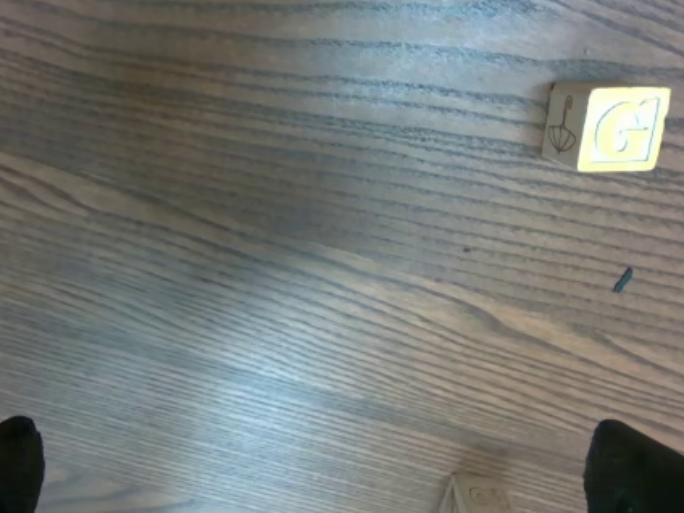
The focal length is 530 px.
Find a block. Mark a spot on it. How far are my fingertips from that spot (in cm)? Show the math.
Where the fingertips would meet: pixel (301, 448), depth ≈ 9.5 cm
Block: pixel (604, 125), depth ≈ 18.8 cm
Ahead = object depth - fingertip depth = 18.8 - 9.5 = 9.3 cm
Right of the fingertips ≈ 10.8 cm
Down from the fingertips ≈ -8.3 cm
Distance = √(ahead² + right² + down²) = √(9.3² + 10.8² + (-8.3)²) = 16.5 cm
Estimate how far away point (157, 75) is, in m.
0.208
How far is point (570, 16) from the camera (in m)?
0.204
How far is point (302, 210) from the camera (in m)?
0.230
